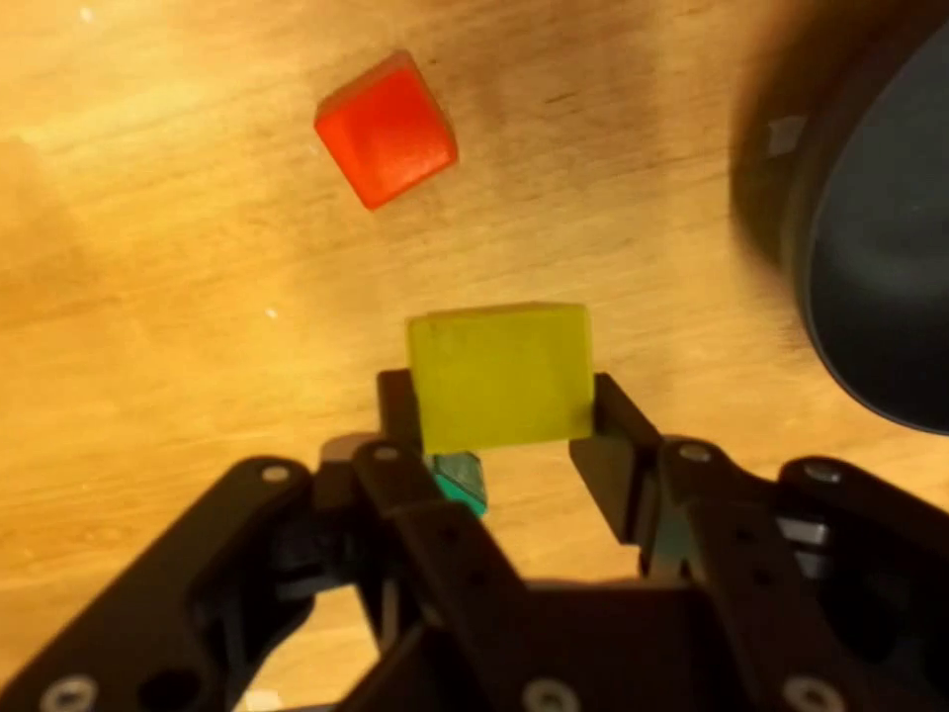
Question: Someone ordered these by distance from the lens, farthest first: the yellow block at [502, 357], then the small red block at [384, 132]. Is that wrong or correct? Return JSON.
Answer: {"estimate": "wrong"}

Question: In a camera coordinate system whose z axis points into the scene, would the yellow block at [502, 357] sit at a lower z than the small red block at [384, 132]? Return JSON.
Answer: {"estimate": "yes"}

